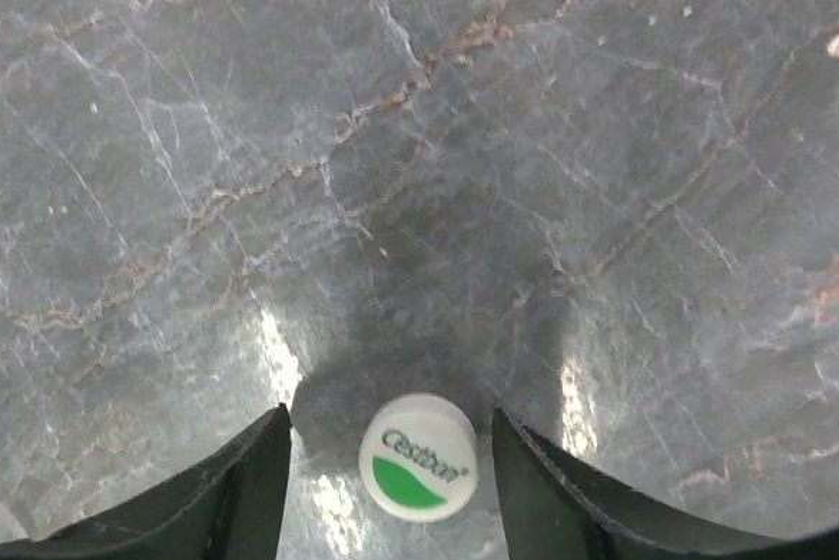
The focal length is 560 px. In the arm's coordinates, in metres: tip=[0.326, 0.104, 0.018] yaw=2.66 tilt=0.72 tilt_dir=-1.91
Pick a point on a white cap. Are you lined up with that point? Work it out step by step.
White cap: pixel (420, 466)
Going straight down, the gripper lands at: (392, 422)
Gap right in the picture ≈ 0.009 m
Gap up in the picture ≈ -0.010 m
Picture right, in the arm's axes = (cos(yaw), sin(yaw)) = (cos(2.66), sin(2.66)) = (-0.886, 0.463)
Picture up, in the arm's axes = (-sin(yaw), cos(yaw)) = (-0.463, -0.886)
Move = gap right × picture right + gap up × picture up = 0.009 × (-0.886, 0.463) + (-0.010) × (-0.463, -0.886) = (-0.003, 0.013) m
Target = tip + move = (0.326, 0.104) + (-0.003, 0.013) = (0.323, 0.117) m
Length of the move = √((-0.003)² + 0.013²) = 0.013 m
Lined up (within 0.02 m)? 0.013 < 0.02, so yes
